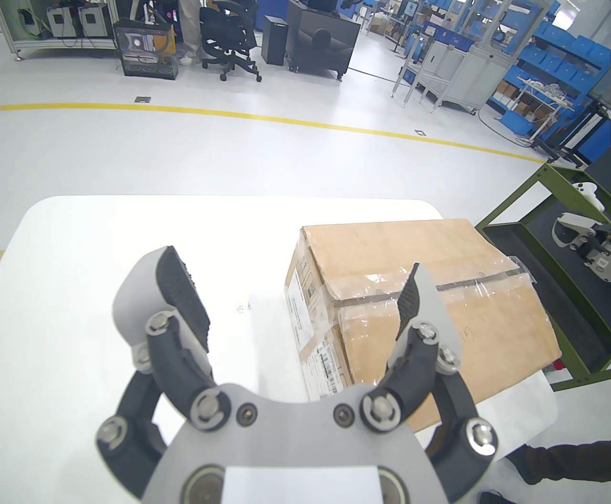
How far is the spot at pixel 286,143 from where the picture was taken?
191.5 centimetres
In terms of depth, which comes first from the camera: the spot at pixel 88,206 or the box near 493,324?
the box near 493,324
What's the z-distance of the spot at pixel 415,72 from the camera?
316.2 centimetres
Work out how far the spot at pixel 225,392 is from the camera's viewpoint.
6.2 centimetres
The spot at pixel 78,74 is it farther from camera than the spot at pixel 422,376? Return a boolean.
true
